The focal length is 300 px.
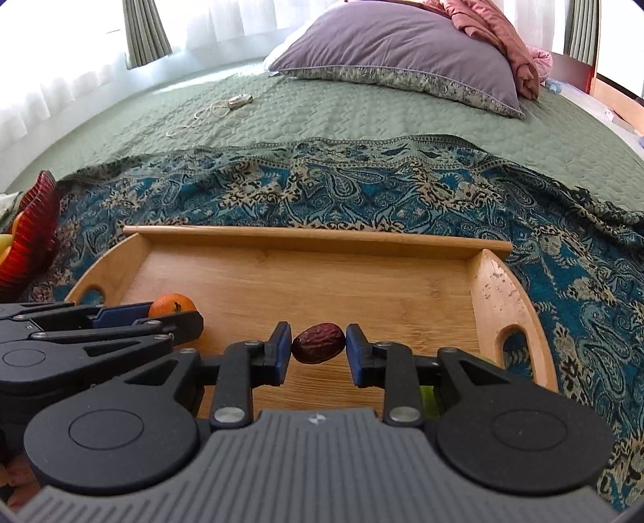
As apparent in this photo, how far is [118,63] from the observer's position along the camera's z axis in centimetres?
103.1

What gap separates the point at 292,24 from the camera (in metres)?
1.09

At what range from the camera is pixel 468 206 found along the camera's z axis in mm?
283

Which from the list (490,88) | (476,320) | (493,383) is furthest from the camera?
(490,88)

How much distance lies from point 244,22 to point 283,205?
1372 mm

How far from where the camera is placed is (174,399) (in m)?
0.06

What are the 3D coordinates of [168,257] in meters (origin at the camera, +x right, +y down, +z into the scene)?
(-0.142, 0.001, 0.260)

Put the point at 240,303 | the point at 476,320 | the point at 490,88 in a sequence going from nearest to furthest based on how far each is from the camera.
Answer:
1. the point at 476,320
2. the point at 240,303
3. the point at 490,88

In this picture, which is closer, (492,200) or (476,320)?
(476,320)

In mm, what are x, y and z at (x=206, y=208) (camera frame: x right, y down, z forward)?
(-124, -52, 314)

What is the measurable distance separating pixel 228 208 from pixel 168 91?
3.492 ft

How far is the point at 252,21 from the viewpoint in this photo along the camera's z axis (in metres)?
1.09

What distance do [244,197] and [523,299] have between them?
285 millimetres

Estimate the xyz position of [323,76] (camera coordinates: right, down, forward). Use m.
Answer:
(0.013, -0.481, 0.703)

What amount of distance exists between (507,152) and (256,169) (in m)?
0.38

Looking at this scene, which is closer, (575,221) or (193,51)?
(575,221)

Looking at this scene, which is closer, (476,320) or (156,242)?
(476,320)

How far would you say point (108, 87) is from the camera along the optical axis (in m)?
1.03

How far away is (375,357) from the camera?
0.323ft

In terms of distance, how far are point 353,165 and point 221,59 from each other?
1.38 meters

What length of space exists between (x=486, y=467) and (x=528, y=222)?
30.5 centimetres

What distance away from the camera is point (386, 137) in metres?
0.42

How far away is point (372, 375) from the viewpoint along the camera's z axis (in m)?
0.09
